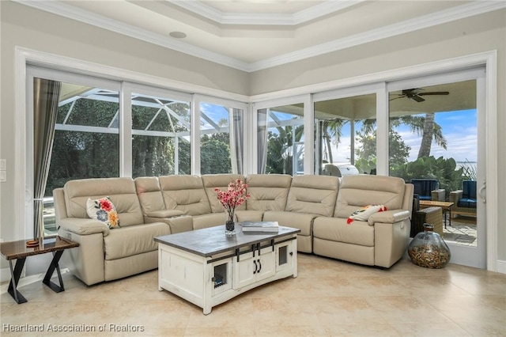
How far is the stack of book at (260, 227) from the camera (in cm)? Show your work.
Edges: (241, 227), (279, 227)
True size: about 36.6 cm
Size in the image = 279 - 241 = 38 px
Focal length: about 320 px
Distance from the camera = focal length * true size / size in the image = 320 * 36.6 / 38 = 308.2 cm
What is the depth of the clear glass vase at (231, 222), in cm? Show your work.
Edges: (230, 208), (230, 236)
True size: about 26.7 cm
Size in the image = 236 - 208 = 28 px
Distance from the camera = focal length * true size / size in the image = 320 * 26.7 / 28 = 305.1 cm
